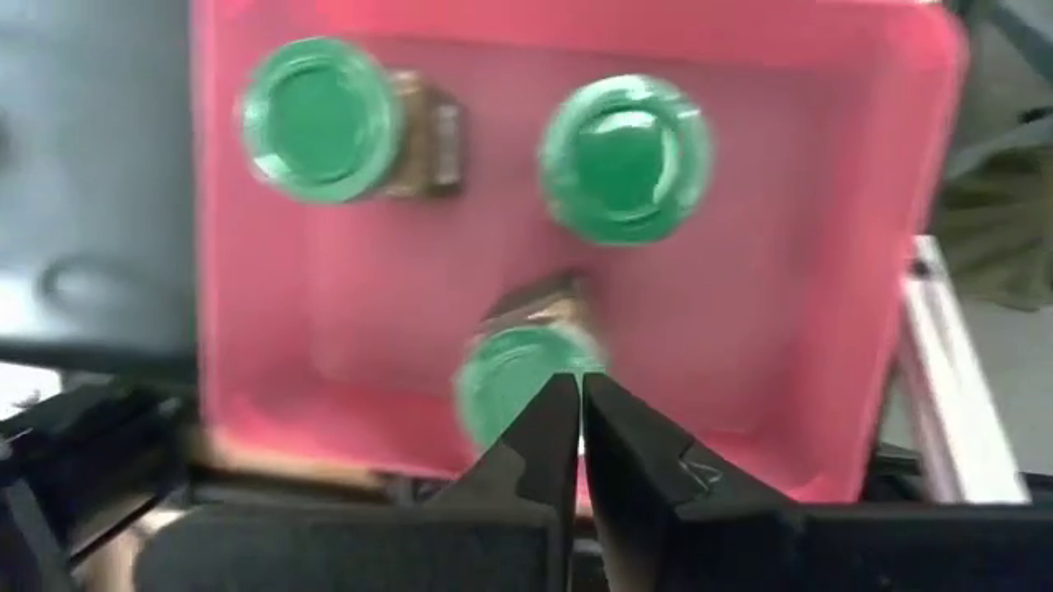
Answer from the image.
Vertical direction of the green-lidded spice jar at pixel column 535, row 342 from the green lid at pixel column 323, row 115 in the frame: down
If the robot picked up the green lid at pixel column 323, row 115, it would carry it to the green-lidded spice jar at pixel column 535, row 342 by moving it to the right in the frame.
